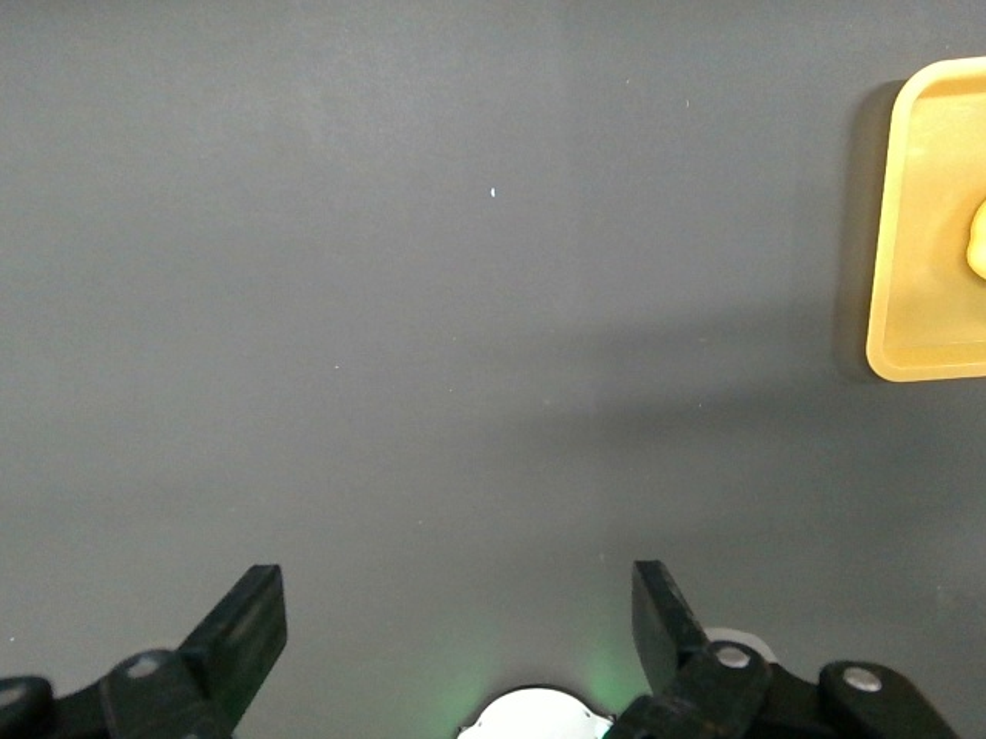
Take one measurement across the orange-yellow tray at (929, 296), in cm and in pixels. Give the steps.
True size ≈ 26.0 cm
Edges: (926, 68), (926, 379)
Apparent size = 379 − 68 = 311 px
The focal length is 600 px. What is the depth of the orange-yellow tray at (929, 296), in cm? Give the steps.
Depth = focal length × true size ÷ apparent size = 600 × 26.0 ÷ 311 = 50.2 cm
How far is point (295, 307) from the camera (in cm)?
55.7
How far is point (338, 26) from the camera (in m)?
0.486
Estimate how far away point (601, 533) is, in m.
0.625
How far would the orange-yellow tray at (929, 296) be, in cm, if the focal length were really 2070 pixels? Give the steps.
Depth = focal length × true size ÷ apparent size = 2070 × 26.0 ÷ 311 = 173.1 cm
